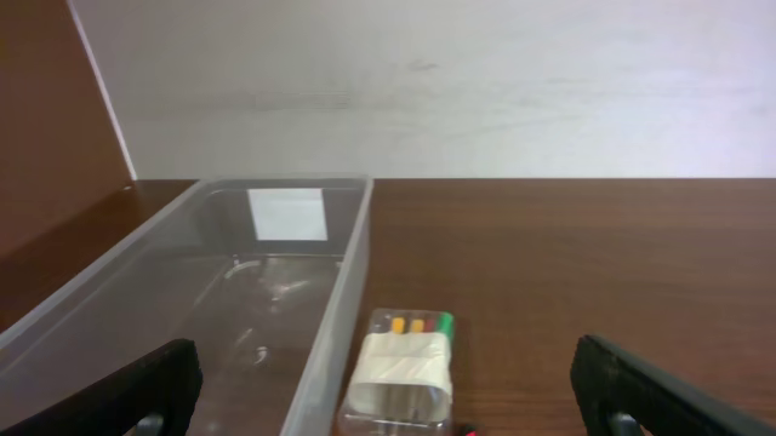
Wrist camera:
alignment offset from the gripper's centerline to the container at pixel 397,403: right by 0.2 inches and down by 6.4 inches
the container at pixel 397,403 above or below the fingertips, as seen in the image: below
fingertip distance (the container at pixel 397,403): 7.8 inches
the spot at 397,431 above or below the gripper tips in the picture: below
